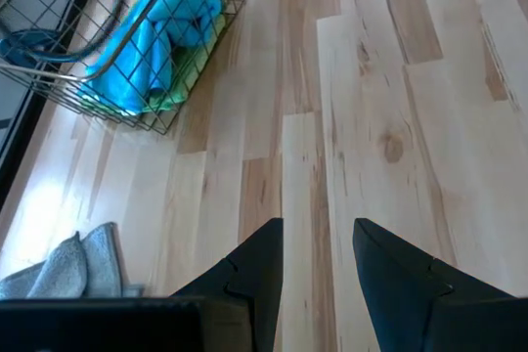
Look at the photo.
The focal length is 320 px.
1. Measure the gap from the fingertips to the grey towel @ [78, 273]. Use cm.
31.1
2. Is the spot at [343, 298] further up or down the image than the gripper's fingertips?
down
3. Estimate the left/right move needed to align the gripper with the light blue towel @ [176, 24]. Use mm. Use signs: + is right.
-153
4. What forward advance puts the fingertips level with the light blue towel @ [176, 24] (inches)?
12.6
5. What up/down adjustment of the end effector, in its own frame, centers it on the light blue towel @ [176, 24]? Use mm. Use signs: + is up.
100
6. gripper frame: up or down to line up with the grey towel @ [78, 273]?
down
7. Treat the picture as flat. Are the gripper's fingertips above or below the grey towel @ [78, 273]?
above
